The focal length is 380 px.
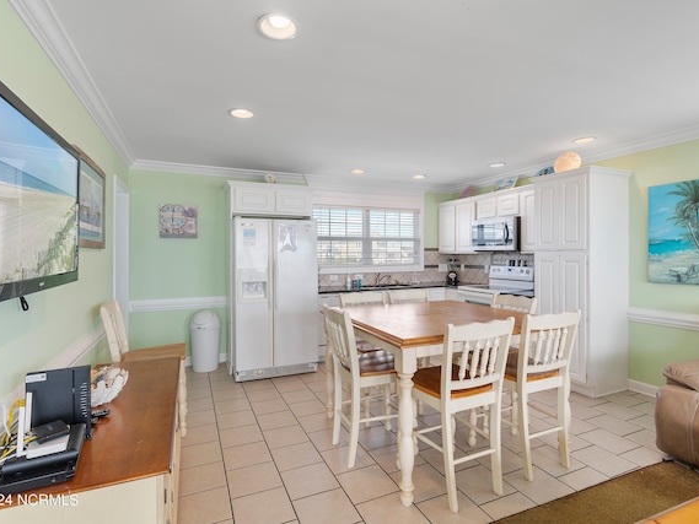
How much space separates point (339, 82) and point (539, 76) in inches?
47.7

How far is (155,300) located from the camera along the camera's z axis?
445 centimetres

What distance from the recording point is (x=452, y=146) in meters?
3.76

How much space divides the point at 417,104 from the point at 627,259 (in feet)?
8.79

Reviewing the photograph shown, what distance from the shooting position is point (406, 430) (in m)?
2.12

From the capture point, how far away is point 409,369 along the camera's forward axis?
6.96 feet

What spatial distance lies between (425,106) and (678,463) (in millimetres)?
2903

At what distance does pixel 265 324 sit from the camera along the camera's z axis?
4.29m

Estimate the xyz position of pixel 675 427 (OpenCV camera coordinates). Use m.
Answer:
(2.06, 1.05, 2.35)

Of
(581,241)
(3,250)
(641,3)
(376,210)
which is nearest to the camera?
(3,250)

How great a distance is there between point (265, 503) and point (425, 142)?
313 cm

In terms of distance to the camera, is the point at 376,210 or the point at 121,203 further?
the point at 376,210

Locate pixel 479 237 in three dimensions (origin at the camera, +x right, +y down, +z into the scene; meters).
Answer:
(1.74, -0.33, 5.05)

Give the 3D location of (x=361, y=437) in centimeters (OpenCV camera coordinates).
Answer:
(9, 132, 288)

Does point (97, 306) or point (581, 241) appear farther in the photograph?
point (581, 241)

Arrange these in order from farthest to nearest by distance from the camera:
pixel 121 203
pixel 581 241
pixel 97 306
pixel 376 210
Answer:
pixel 376 210
pixel 121 203
pixel 581 241
pixel 97 306

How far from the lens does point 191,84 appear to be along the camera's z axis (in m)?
2.42

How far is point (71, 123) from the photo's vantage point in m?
2.31

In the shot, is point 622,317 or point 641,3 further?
point 622,317

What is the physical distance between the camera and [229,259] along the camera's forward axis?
4.55m

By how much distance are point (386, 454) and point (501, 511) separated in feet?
2.71

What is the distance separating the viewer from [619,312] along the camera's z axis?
3650 millimetres

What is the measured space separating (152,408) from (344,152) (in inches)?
118
